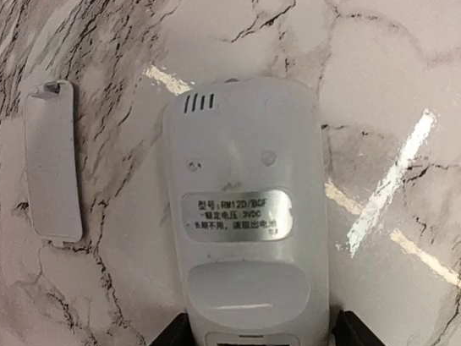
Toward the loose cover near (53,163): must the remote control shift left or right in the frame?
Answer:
left
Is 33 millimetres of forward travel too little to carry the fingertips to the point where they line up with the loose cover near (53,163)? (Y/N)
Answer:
N
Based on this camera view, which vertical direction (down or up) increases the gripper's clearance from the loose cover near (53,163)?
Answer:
down
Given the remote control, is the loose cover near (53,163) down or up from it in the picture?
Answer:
up
